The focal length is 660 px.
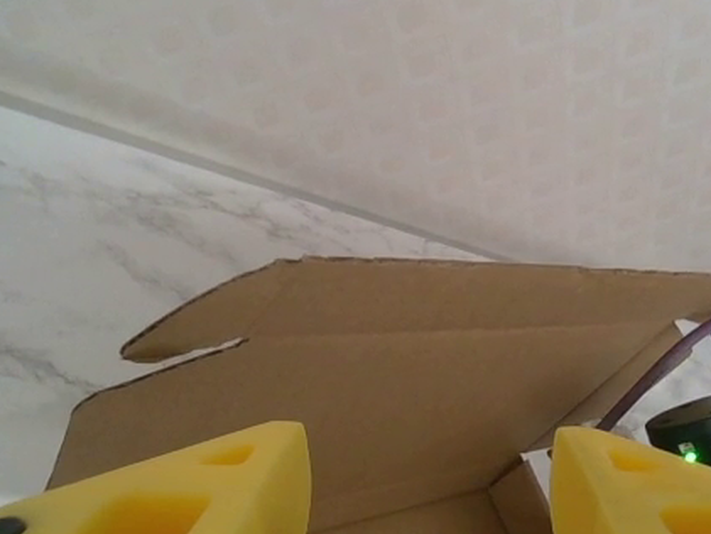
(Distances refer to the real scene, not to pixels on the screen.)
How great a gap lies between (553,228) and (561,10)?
26.9 cm

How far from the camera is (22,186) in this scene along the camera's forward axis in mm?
485

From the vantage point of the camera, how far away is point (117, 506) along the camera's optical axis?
0.241ft

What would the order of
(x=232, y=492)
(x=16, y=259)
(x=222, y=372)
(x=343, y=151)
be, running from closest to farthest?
(x=232, y=492)
(x=222, y=372)
(x=16, y=259)
(x=343, y=151)

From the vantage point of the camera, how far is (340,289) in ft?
0.67

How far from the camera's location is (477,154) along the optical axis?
25.00 inches

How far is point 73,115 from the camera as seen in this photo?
0.56 metres

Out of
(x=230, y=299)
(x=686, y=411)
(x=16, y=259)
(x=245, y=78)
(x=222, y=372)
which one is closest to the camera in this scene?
(x=230, y=299)

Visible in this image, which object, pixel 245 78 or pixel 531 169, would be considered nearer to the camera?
pixel 245 78

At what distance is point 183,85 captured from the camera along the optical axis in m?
0.56

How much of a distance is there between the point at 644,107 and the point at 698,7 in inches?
4.06

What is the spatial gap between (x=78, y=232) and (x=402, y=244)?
29.2 cm

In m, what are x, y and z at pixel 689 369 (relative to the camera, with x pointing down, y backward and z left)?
(0.124, -0.759, -0.403)

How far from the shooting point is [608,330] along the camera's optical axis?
0.30 m

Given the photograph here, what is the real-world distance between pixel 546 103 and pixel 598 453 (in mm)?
562

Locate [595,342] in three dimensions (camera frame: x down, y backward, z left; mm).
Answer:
(36, -310, -116)

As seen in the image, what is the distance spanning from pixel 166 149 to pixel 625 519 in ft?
1.86

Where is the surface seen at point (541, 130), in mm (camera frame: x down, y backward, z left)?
(-130, -617, -178)

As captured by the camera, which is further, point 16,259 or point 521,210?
point 521,210

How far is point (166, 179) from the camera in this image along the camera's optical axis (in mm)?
556

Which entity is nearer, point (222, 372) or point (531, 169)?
point (222, 372)

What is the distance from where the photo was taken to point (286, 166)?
24.91 inches

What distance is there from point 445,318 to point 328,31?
358mm
